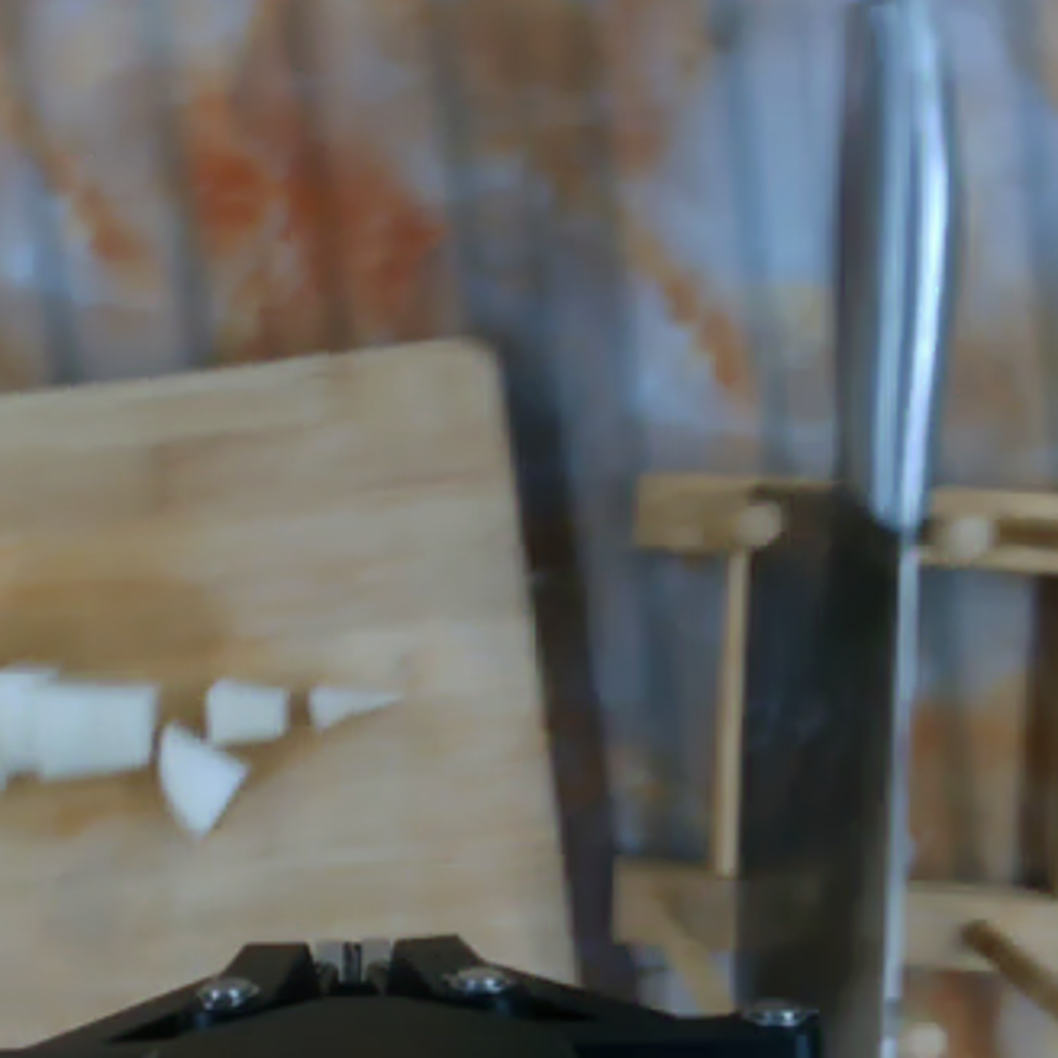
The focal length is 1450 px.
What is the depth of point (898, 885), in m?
0.332
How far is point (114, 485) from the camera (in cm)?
41.1
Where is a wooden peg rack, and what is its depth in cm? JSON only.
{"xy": [1024, 933], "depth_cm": 41.2}
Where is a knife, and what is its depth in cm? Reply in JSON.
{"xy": [840, 575], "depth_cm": 34.8}
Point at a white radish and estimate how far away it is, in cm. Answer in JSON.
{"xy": [243, 704], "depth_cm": 39.9}
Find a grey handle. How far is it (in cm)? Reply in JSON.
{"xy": [895, 204], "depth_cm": 32.7}
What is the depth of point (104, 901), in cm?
41.6
